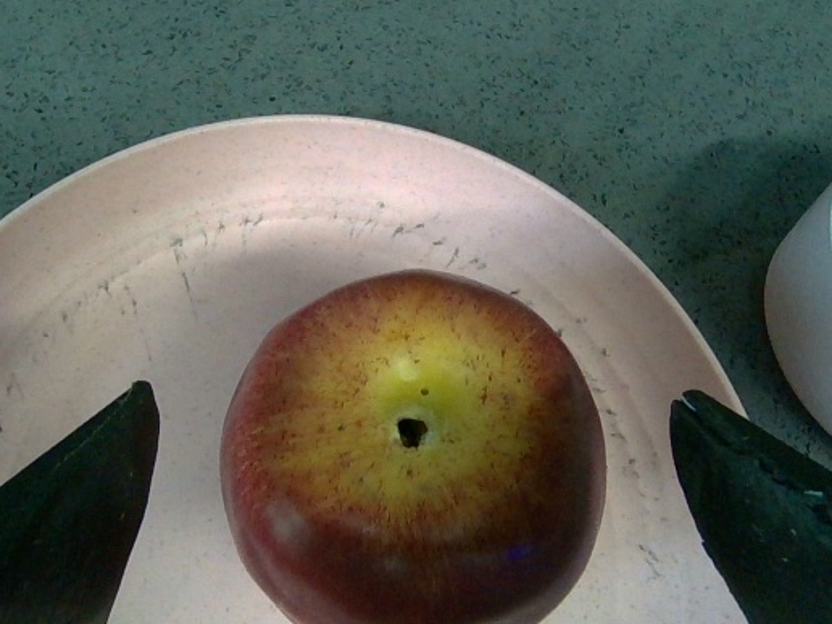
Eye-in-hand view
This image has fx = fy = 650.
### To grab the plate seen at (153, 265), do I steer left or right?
Left.

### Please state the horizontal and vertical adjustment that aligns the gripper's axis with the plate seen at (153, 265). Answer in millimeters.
Left 67 mm / down 22 mm.

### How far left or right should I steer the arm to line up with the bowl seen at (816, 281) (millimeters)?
Right 119 mm.

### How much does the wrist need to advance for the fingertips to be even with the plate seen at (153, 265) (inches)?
About 3.4 in.

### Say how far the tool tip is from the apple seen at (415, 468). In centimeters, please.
About 0.9 cm.

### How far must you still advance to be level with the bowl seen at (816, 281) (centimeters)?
About 7.4 cm.

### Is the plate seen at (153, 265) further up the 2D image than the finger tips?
Yes.

